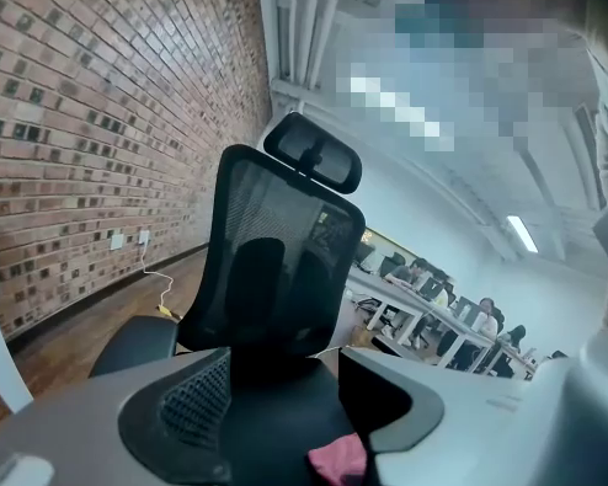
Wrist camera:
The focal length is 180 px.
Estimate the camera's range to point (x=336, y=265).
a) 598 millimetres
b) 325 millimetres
a) 598 millimetres

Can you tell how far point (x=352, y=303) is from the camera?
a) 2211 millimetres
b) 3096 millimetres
b) 3096 millimetres

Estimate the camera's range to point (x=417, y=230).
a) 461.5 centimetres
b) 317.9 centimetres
b) 317.9 centimetres

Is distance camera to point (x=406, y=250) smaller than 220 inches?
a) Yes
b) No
a) Yes

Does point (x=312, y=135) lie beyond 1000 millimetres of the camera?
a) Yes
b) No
b) No

